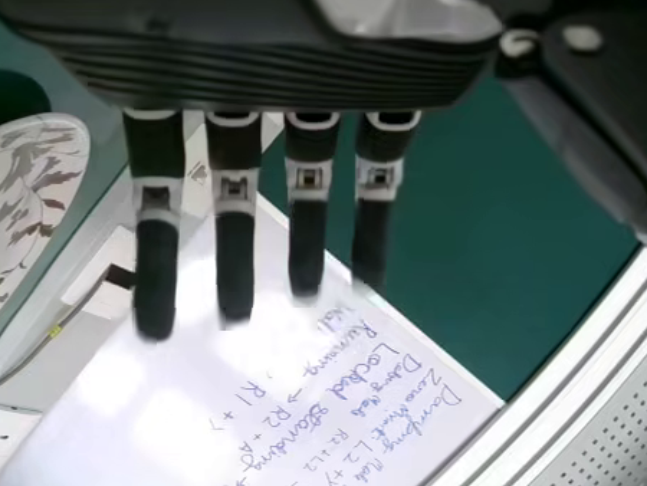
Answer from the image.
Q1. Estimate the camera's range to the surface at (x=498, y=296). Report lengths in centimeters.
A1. ~64.5 centimeters

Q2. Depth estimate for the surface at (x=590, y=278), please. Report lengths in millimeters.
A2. ~647 millimeters

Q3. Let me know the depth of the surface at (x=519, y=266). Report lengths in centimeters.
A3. ~63.9 centimeters

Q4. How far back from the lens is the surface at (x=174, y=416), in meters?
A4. ~0.650 meters

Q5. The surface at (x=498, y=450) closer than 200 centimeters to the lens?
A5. yes

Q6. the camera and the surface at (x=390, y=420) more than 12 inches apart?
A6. yes

